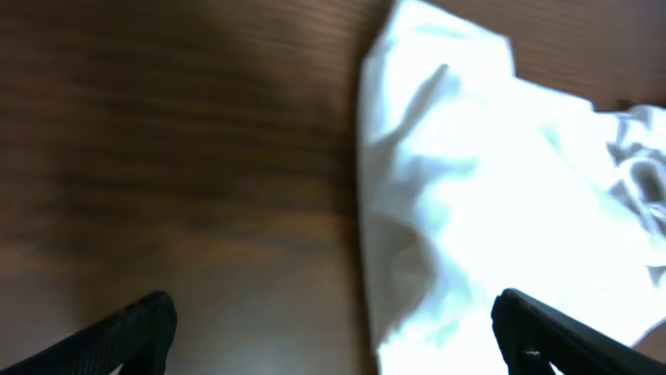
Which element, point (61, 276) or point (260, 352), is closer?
point (61, 276)

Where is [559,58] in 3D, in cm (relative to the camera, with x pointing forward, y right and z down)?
(25.3, 16.9, -9.8)

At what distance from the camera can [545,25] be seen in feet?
0.82

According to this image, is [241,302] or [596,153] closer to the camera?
[241,302]

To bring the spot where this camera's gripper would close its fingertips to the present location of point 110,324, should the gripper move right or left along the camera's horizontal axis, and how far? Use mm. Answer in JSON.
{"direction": "left", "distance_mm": 47}

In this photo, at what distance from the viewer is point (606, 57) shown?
0.28m

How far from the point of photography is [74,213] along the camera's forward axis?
0.425ft

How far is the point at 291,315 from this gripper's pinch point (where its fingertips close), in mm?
71

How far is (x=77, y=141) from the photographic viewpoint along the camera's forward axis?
0.13m

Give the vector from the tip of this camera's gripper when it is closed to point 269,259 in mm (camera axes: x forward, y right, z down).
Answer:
(62, -30, 0)

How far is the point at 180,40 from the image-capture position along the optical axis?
15.0cm

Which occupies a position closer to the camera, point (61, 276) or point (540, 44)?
point (61, 276)

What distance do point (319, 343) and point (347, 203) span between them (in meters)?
0.07

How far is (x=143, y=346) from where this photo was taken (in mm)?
80

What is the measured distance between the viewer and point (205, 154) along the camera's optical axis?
15.0 centimetres

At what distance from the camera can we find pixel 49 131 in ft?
0.42

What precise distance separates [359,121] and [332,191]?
0.04 m

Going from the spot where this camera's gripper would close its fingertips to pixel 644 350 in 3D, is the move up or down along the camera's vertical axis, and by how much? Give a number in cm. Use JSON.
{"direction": "down", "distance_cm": 9.2}

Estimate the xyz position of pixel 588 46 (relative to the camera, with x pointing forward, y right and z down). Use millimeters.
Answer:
(268, 202, -114)

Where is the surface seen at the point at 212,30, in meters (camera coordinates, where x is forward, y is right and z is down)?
(0.156, -0.057, -0.073)

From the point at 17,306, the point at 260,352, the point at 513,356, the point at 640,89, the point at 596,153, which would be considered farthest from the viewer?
the point at 640,89

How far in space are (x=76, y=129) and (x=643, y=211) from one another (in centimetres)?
35.0

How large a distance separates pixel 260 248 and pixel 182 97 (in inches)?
2.99

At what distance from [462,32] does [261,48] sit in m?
0.12

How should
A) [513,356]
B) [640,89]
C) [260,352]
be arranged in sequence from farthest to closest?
1. [640,89]
2. [260,352]
3. [513,356]

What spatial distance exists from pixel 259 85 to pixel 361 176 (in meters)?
0.07

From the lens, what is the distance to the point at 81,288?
12.8 centimetres
